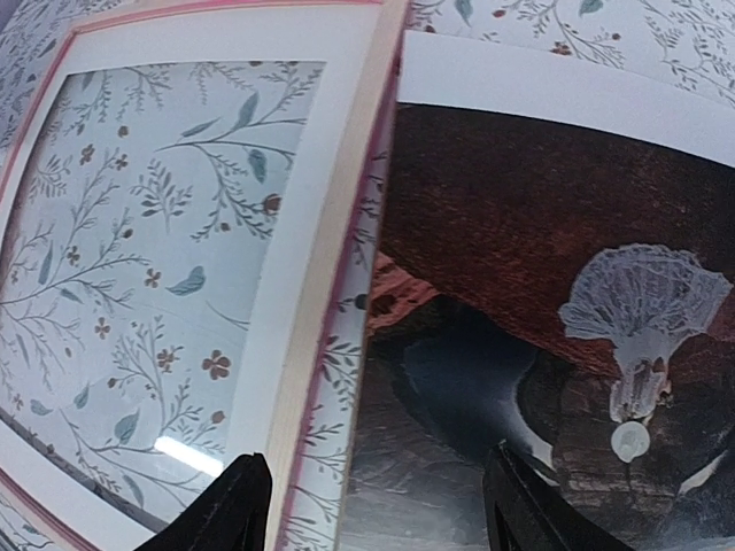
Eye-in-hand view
Question: How far back from the lens is the spot at pixel [694, 317]? [cm] Digits only.
Answer: 16.4

Question: Given 16 cm, is the spot at pixel [370, 28] nearer the camera than that? True or false?
Answer: false

Question: dist the spot at pixel [374, 188] to the spot at pixel [95, 513]? [cm] Digits only.
Answer: 29.4

Question: The spot at pixel [157, 423] is how far from the camera? [cm] Digits only.
Answer: 20.0

